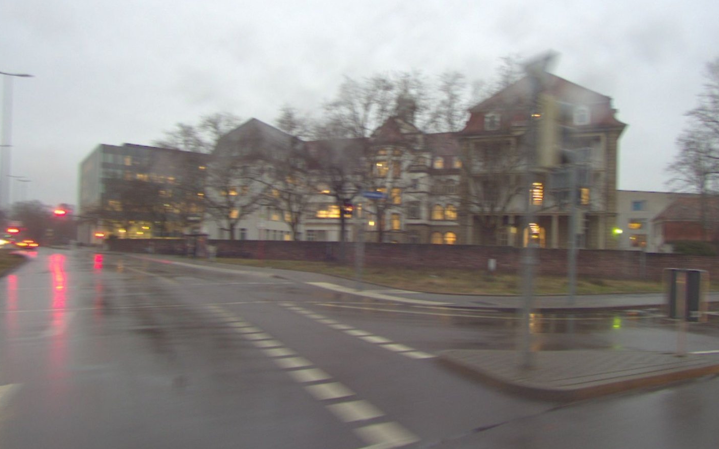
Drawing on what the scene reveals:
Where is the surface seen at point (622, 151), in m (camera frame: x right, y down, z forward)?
(28.02, -7.47, 55.29)

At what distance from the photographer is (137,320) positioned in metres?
9.57

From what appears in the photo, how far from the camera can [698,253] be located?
139 ft

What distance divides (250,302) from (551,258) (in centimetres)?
3759

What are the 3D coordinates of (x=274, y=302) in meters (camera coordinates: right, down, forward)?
(-2.18, 1.93, 12.81)

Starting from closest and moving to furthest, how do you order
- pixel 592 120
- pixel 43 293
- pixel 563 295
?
pixel 43 293, pixel 563 295, pixel 592 120

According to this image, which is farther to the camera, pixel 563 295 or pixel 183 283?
pixel 563 295

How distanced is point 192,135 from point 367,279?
165 ft

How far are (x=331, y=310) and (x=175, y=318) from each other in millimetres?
3672

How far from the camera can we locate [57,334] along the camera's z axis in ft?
25.9

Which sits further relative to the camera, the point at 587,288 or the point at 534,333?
the point at 587,288

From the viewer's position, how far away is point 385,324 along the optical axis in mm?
9980

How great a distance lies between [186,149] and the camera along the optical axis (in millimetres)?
60195

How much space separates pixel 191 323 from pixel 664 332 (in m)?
9.83

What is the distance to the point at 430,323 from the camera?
34.8ft

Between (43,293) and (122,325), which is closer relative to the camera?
(122,325)

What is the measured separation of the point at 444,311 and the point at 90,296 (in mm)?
9639

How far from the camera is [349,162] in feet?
119

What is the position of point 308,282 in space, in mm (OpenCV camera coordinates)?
(-1954, 2178, 19342)

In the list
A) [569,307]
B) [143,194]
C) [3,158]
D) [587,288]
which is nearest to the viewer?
[569,307]

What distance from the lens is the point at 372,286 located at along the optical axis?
1892 cm

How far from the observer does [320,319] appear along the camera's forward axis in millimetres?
10054

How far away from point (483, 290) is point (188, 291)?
410 inches
